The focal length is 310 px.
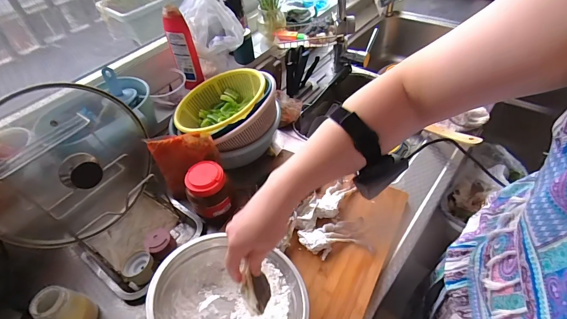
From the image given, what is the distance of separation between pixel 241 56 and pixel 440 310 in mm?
784

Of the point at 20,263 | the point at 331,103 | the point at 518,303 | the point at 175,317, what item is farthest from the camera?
the point at 331,103

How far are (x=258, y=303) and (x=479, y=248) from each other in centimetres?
28.4

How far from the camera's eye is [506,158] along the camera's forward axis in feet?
2.552

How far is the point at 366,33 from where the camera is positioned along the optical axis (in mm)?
1229

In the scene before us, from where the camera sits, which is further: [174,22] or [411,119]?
[174,22]

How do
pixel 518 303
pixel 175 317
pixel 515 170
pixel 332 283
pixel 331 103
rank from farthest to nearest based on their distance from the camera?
pixel 331 103 → pixel 515 170 → pixel 332 283 → pixel 175 317 → pixel 518 303

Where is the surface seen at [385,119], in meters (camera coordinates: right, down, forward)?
(0.118, -0.046, 0.359)

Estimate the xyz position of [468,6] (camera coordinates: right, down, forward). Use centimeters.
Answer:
(77.6, -64.3, 130.3)

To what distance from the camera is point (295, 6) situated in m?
1.087

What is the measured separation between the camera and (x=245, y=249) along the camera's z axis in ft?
1.249

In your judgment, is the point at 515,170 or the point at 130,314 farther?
the point at 515,170

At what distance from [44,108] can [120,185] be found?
0.708ft

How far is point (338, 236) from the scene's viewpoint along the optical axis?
1.825 ft

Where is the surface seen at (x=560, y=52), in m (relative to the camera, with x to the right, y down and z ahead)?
(0.211, -0.082, 0.236)

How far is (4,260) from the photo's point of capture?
1.903 feet

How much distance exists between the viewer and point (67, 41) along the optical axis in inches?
50.02

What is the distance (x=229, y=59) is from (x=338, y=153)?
0.646 m

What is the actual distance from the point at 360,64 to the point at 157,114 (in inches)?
24.30

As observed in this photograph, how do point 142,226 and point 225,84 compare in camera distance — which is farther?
point 225,84

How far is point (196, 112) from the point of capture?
750 mm

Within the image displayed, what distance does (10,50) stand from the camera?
115.4cm

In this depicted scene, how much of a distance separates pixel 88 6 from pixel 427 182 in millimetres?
1343
